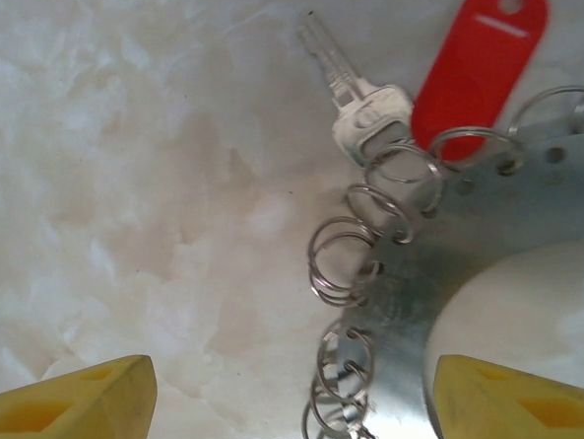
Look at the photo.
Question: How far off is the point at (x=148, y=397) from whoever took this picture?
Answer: Looks like 8.9 cm.

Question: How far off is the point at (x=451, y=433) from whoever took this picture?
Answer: Looks like 8.3 cm.

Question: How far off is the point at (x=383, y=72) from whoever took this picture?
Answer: Looks like 11.6 cm.

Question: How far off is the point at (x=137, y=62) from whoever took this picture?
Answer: Looks like 14.4 cm.

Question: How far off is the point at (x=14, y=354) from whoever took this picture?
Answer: Looks like 19.0 cm.

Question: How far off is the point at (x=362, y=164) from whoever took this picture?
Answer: Looks like 12.1 cm.

